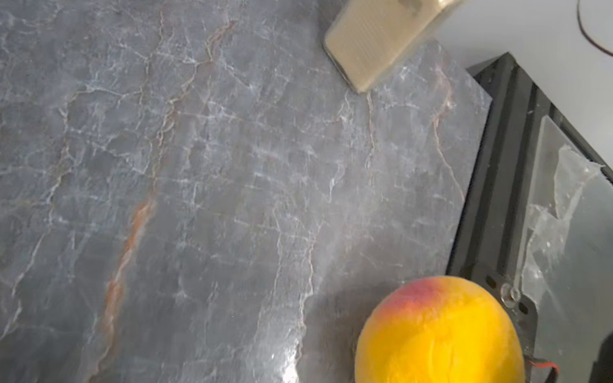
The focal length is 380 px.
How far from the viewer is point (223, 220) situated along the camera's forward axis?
0.192m

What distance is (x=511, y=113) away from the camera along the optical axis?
0.330 m

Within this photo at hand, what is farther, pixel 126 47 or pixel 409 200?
pixel 409 200

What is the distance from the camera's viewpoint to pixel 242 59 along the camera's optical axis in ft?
0.738

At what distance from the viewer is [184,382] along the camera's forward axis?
6.47 inches

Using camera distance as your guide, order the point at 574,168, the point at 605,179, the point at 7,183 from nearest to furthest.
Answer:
1. the point at 7,183
2. the point at 574,168
3. the point at 605,179

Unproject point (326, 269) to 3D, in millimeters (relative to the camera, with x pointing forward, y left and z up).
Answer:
(208, -12, -41)

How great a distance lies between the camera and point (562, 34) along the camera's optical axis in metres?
0.320

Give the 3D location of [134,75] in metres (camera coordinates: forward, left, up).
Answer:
(0.196, 0.080, 0.051)

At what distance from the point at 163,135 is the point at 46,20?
0.065 meters

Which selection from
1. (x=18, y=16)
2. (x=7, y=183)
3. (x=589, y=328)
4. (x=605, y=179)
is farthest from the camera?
(x=605, y=179)

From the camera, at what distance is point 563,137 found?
351 millimetres

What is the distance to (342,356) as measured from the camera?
0.196 meters

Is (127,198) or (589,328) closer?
(127,198)

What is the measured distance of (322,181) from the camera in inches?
8.83

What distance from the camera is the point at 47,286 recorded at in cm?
15.7

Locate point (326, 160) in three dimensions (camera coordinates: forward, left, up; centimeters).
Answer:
(23.0, -1.4, 1.7)

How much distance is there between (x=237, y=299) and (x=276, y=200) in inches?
2.07

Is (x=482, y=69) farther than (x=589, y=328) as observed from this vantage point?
Yes

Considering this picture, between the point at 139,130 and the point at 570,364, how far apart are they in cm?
32.7

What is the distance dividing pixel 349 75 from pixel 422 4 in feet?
0.216

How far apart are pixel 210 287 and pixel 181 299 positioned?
0.52 inches

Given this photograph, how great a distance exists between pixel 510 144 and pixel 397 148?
0.129m
